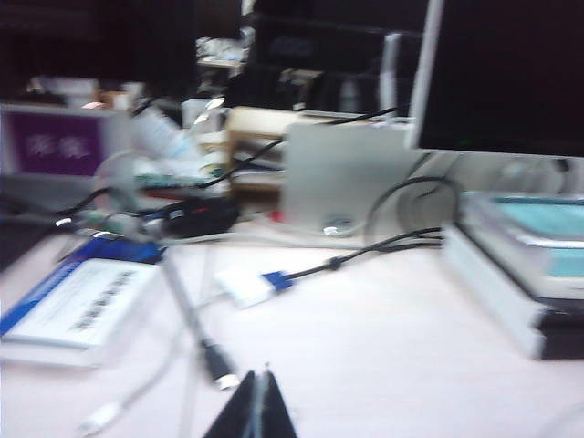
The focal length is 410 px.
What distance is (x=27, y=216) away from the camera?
0.541m

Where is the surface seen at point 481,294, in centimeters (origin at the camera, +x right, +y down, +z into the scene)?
(21.5, 8.8, 49.4)

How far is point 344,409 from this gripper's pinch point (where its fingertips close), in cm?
26.6

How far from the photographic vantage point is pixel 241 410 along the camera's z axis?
0.267ft

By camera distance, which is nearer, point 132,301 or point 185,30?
point 132,301

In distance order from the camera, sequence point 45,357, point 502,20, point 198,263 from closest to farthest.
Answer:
point 45,357, point 502,20, point 198,263

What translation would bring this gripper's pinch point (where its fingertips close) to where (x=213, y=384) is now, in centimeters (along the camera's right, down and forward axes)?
(-6.2, 9.7, 24.7)

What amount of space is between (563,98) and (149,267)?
46.0cm

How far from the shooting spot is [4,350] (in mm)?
337

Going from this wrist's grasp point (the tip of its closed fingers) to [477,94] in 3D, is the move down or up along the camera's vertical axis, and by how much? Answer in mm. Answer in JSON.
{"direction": "up", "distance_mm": 157}

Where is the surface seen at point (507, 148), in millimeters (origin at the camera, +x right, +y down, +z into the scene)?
(210, -73, 421)

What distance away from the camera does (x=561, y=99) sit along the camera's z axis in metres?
0.407

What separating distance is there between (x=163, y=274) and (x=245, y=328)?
13.1 cm

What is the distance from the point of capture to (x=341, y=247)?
23.14 inches

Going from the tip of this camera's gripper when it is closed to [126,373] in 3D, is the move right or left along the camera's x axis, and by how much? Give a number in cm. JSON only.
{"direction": "left", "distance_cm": 13.4}

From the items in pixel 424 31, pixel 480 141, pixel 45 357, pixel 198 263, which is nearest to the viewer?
pixel 45 357

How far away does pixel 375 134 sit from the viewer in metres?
0.577

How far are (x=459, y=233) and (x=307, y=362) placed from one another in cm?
29.0

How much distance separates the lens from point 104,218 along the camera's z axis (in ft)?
1.797

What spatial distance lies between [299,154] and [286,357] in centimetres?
29.5

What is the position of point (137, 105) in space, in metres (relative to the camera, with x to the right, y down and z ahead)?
(-0.247, -0.174, 0.632)

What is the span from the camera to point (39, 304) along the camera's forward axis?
0.382m

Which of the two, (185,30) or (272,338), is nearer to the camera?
(272,338)

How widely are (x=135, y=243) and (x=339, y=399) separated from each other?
1.013ft

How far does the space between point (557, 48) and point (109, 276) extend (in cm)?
49.0

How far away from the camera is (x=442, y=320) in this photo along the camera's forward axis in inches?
17.74

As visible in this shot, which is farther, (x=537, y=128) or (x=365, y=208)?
(x=365, y=208)
